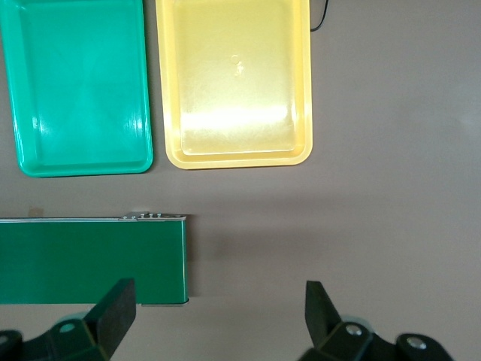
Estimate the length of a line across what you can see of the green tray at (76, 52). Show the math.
Physical span ≈ 25.1 cm
Edge pixels: (9, 90), (147, 81)
Apparent span = √((147 − 9)² + (90 − 81)²) = 138 px
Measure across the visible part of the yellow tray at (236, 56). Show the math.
Physical span ≈ 26.4 cm
Edge pixels: (161, 84), (310, 81)
Apparent span = √((310 − 161)² + (84 − 81)²) = 149 px
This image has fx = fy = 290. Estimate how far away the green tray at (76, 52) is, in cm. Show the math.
Distance = focal length × physical span / apparent span = 290 × 25.1 / 138 = 52.7 cm
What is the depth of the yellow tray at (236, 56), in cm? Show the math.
Distance = focal length × physical span / apparent span = 290 × 26.4 / 149 = 51.4 cm
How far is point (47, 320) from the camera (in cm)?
58.7
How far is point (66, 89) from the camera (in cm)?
54.1
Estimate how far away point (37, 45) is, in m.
0.534
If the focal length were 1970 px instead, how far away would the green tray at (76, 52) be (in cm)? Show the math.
Distance = focal length × physical span / apparent span = 1970 × 25.1 / 138 = 358.3 cm
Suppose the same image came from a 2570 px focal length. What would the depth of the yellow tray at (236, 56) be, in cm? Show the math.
Distance = focal length × physical span / apparent span = 2570 × 26.4 / 149 = 455.4 cm
